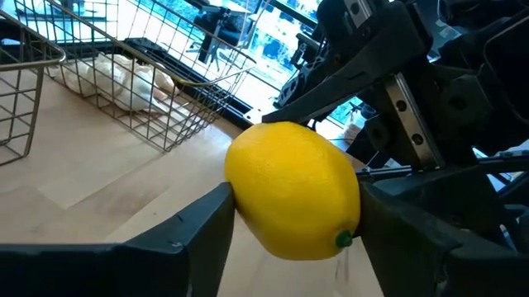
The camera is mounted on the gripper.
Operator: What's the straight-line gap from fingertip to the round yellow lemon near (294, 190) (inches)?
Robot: My estimate: 0.7 in.
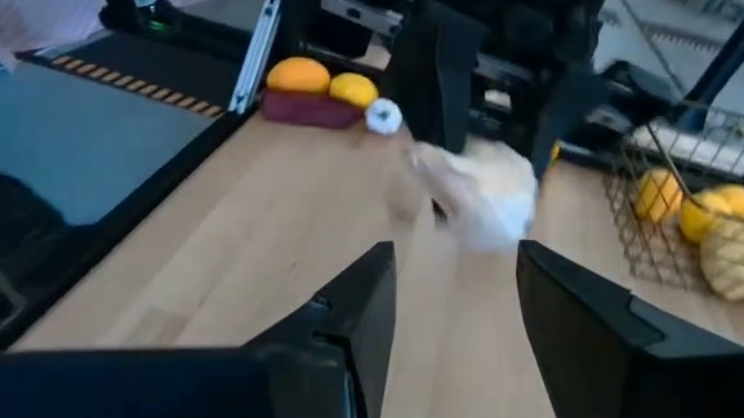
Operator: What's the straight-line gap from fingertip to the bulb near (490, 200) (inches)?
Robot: My estimate: 2.0 in.
